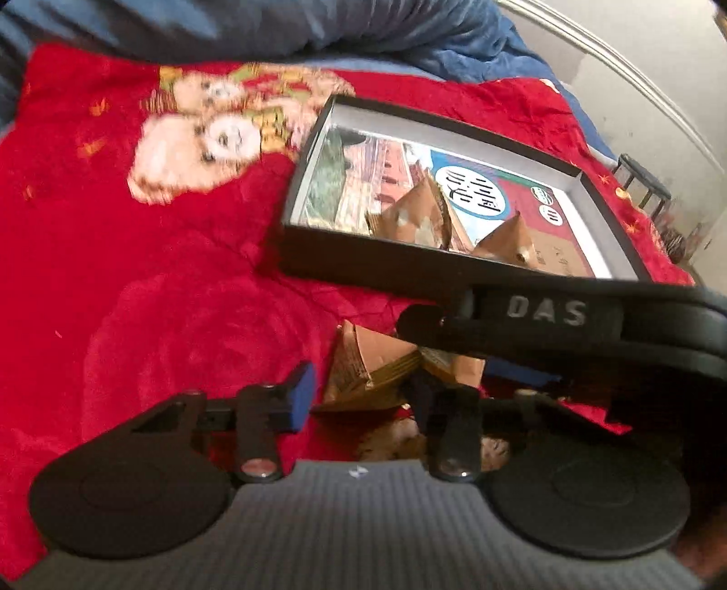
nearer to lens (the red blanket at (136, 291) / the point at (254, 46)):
red blanket at (136, 291)
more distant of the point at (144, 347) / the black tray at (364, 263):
black tray at (364, 263)
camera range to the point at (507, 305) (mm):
80
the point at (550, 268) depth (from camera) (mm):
248
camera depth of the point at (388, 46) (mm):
582
